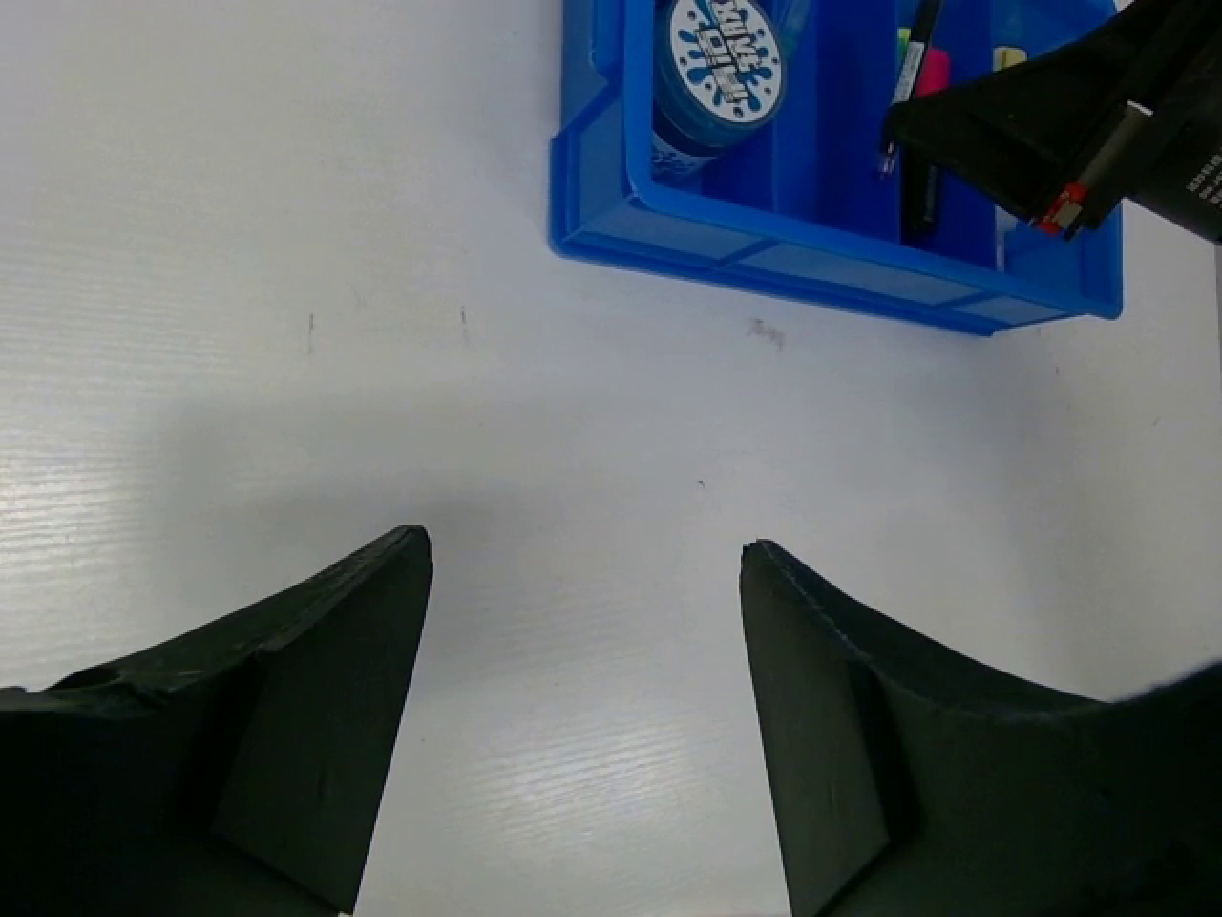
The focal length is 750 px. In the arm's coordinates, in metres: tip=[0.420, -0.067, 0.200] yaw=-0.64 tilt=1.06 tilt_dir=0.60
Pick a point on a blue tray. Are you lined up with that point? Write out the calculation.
Blue tray: at (799, 172)
Going straight down, the gripper lands at: (372, 538)
Gap right in the picture ≈ 0.226 m
Gap up in the picture ≈ 0.208 m
Picture right, in the arm's axes = (cos(yaw), sin(yaw)) = (cos(-0.64), sin(-0.64)) = (0.802, -0.597)
Picture up, in the arm's axes = (-sin(yaw), cos(yaw)) = (0.597, 0.802)
Move = gap right × picture right + gap up × picture up = 0.226 × (0.802, -0.597) + 0.208 × (0.597, 0.802) = (0.305, 0.032) m
Target = tip + move = (0.420, -0.067) + (0.305, 0.032) = (0.725, -0.035) m
Distance to move = √(0.305² + 0.032²) = 0.307 m
Lined up (within 0.02 m)? 0.307 ≥ 0.02, so no
